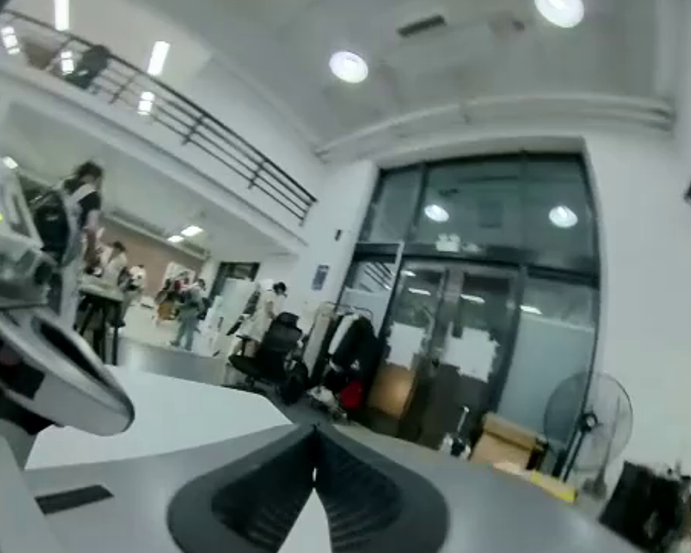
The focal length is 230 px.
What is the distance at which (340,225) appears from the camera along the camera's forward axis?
4.226 m

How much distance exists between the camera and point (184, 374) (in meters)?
2.530

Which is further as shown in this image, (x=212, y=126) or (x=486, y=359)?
(x=212, y=126)

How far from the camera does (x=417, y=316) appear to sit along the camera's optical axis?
306.5 cm

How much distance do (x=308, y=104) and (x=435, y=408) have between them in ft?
17.984

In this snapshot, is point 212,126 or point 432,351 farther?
point 212,126

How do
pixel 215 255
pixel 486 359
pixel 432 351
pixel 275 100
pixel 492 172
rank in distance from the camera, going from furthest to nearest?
pixel 215 255 → pixel 275 100 → pixel 492 172 → pixel 432 351 → pixel 486 359

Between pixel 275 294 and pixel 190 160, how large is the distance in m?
2.644

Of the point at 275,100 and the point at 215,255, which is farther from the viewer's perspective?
the point at 215,255

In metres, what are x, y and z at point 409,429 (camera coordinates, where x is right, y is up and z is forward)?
(0.849, -1.877, 2.479)

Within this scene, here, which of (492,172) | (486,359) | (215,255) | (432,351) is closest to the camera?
(486,359)

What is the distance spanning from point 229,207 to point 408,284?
314.5cm

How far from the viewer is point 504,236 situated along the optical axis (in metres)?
2.783

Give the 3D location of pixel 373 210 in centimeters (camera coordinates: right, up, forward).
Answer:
(52.6, 125.0, 439.5)

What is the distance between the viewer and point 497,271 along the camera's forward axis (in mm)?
2660

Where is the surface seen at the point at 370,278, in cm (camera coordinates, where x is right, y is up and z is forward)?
(40.3, -2.1, 382.6)

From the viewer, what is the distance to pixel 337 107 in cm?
406.5

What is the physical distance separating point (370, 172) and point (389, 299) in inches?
99.73

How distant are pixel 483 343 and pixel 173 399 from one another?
2.895 meters

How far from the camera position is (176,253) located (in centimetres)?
545.2

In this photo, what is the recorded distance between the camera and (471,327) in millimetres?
2599

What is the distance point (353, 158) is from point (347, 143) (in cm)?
39.0

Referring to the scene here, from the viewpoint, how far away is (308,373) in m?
3.182
